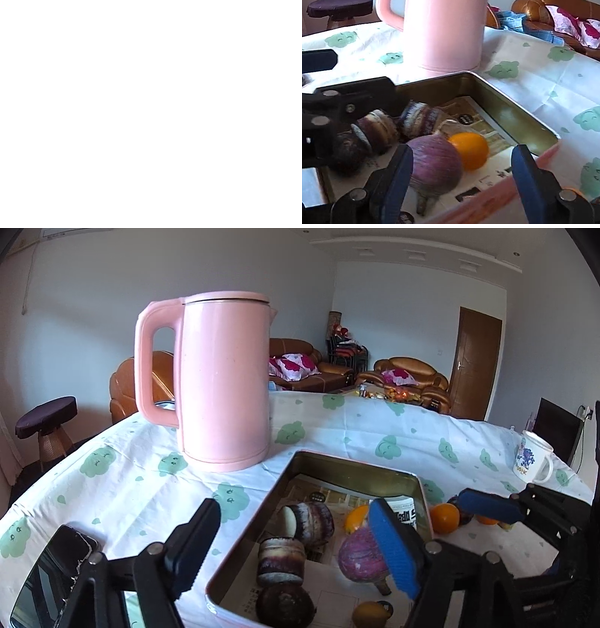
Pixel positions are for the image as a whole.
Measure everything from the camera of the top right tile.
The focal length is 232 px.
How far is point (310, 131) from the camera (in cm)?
7.6
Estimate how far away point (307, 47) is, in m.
0.356
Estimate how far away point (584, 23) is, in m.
2.365
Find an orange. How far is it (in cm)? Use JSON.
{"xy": [470, 151], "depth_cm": 19.6}
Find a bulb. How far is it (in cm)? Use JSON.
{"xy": [435, 169], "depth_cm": 15.4}
